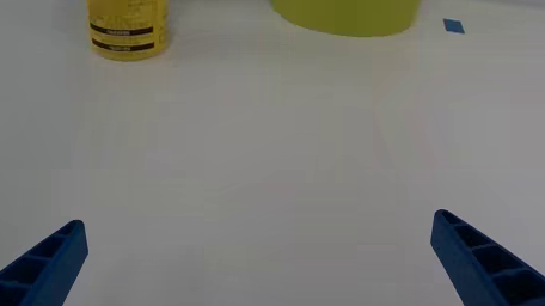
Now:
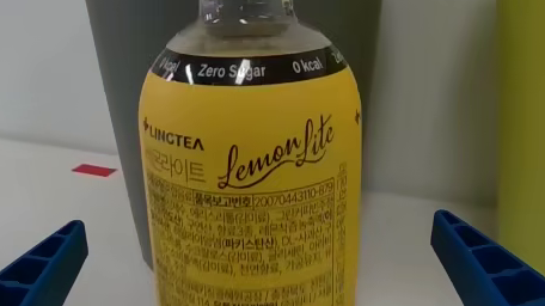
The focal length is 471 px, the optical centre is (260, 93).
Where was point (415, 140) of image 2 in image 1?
out of view
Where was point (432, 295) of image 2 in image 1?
[230, 3]
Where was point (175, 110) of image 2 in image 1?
out of view
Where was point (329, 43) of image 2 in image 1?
out of view
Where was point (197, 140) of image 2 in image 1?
out of view
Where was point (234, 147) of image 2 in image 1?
out of view
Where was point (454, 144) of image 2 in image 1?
out of view
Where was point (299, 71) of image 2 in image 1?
out of view
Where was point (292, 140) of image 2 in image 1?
out of view
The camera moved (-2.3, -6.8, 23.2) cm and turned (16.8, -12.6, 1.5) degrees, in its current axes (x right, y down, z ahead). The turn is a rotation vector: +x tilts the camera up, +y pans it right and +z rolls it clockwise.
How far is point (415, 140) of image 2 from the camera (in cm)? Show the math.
In image 1: out of view, so can't triangulate
Depth by eye ≈ 39.6 cm
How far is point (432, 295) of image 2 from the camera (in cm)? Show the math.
In image 1: (230, 3)
Lens distortion: small
Corrected for the turn = (230, 3) rotated by (-16.8, 12.6, -1.5) degrees = (334, 142)
Shift in y = 142 - 295 = -153 px
Pixels from centre = 142 - 93 = 49 px
Depth = (focal length · move down - pixels from centre · move ahead) / shift = (471 · (-6.8) - 49 · 23.2) / (-153) = (-3202.8 - 1136.8) / (-153) = -4339.6 / (-153) = 28.4 cm
